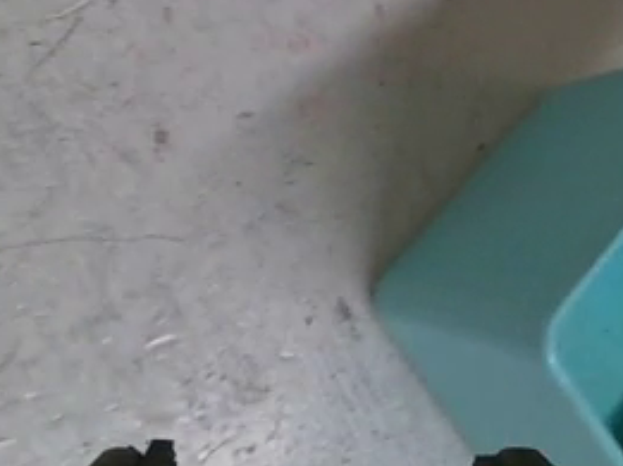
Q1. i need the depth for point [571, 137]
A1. 24.0 cm.

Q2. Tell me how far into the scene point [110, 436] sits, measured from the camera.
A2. 21.0 cm.

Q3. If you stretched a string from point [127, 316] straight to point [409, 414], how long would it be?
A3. 8.6 cm.

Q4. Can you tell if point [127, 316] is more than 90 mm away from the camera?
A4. Yes.

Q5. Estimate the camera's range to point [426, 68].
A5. 25.0 cm.

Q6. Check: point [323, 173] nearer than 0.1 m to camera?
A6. No.

